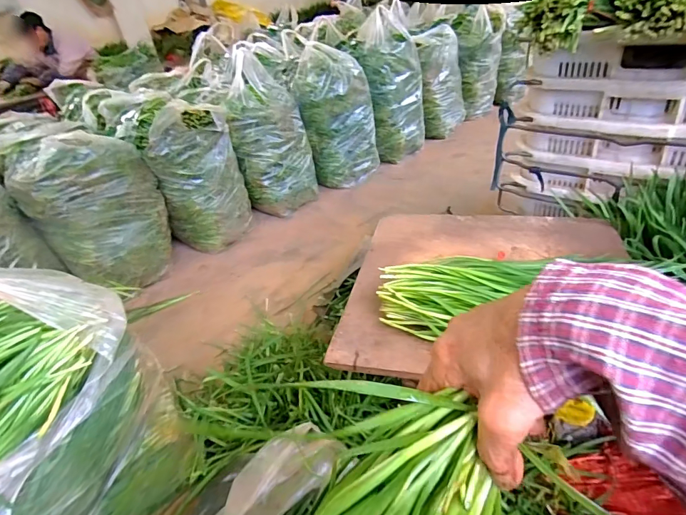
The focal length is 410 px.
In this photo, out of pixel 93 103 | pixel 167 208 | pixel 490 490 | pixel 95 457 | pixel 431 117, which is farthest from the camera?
pixel 431 117

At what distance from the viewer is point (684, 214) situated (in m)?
0.70

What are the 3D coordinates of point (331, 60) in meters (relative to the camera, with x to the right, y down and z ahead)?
(-0.043, -0.765, 1.586)

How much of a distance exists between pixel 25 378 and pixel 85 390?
62 mm

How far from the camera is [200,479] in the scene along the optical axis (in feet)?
2.30

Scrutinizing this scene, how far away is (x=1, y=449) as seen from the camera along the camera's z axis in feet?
1.43

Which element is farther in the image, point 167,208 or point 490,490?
point 167,208

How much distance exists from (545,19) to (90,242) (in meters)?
1.24

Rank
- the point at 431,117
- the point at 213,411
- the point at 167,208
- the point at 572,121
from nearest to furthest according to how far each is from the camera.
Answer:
the point at 213,411, the point at 572,121, the point at 167,208, the point at 431,117

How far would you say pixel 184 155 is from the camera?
4.328 ft

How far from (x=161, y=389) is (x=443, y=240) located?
0.56 meters

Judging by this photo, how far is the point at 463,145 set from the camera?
2.00 metres

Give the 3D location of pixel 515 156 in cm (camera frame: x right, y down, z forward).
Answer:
(40.7, -23.7, 96.2)

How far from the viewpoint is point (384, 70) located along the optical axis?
5.710ft

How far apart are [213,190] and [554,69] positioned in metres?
1.06

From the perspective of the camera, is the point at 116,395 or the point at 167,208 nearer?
the point at 116,395

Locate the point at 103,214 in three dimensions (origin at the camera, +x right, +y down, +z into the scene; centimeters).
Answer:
(-72.3, -13.0, 123.2)

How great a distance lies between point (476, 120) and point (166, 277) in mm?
1739

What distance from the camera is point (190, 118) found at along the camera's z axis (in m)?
1.29

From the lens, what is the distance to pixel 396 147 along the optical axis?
6.269 feet

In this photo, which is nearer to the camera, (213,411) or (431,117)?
(213,411)

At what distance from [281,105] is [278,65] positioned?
252 millimetres

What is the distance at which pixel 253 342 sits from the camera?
0.90 metres
